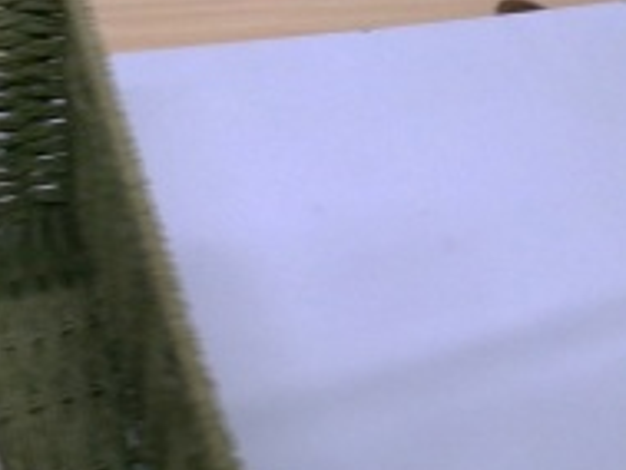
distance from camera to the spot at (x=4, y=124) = 0.24m
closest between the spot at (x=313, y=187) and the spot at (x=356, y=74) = the spot at (x=313, y=187)
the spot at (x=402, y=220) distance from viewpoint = 0.35m
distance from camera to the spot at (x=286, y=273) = 0.31m
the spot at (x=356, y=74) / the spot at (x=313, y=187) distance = 0.09m
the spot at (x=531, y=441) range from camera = 0.30m
